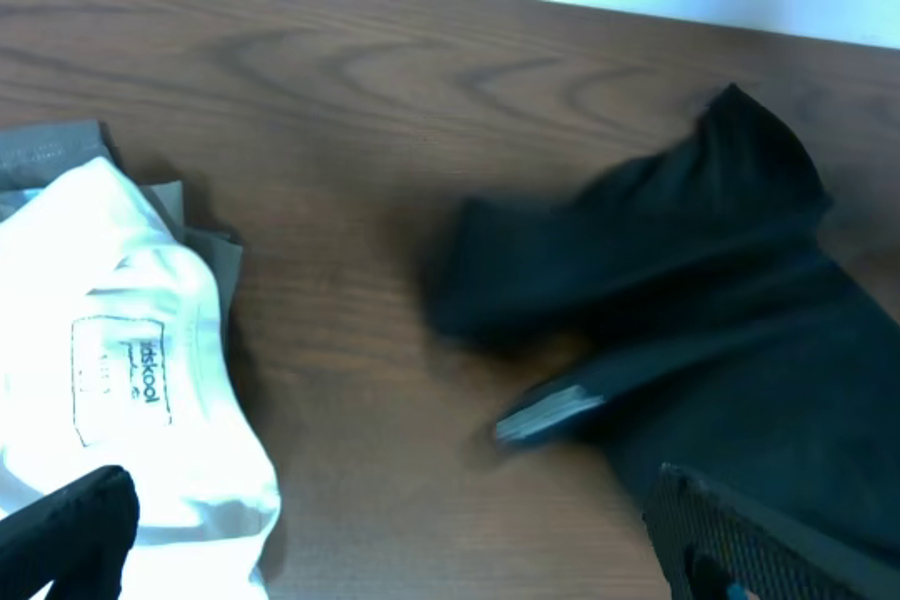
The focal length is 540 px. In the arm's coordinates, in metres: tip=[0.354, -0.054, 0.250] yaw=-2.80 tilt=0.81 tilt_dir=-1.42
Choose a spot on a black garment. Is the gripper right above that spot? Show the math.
Black garment: at (747, 382)
Going straight down, the gripper lands at: (309, 488)
Gap right in the image ≈ 0.296 m
Gap up in the image ≈ 0.071 m
Image right, in the arm's axes = (cos(yaw), sin(yaw)) = (cos(-2.80), sin(-2.80)) = (-0.942, -0.335)
Image up, in the arm's axes = (-sin(yaw), cos(yaw)) = (0.335, -0.942)
Move = gap right × image right + gap up × image up = 0.296 × (-0.942, -0.335) + 0.071 × (0.335, -0.942) = (-0.255, -0.166) m
Target = tip + move = (0.354, -0.054) + (-0.255, -0.166) = (0.099, -0.220) m
Length of the move = √((-0.255)² + (-0.166)²) = 0.304 m
Lined up (within 0.02 m)? 0.304 ≥ 0.02, so no
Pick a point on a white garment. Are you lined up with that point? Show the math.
White garment: at (40, 344)
Going straight down, the gripper lands at: (309, 488)
Gap right in the image ≈ -0.128 m
Gap up in the image ≈ 0.060 m
Image right, in the arm's axes = (cos(yaw), sin(yaw)) = (cos(-2.80), sin(-2.80)) = (-0.942, -0.335)
Image up, in the arm's axes = (-sin(yaw), cos(yaw)) = (0.335, -0.942)
Move = gap right × image right + gap up × image up = -0.128 × (-0.942, -0.335) + 0.060 × (0.335, -0.942) = (0.141, -0.014) m
Target = tip + move = (0.354, -0.054) + (0.141, -0.014) = (0.495, -0.068) m
Length of the move = √(0.141² + (-0.014)²) = 0.142 m
Lined up (within 0.02 m)? 0.142 ≥ 0.02, so no
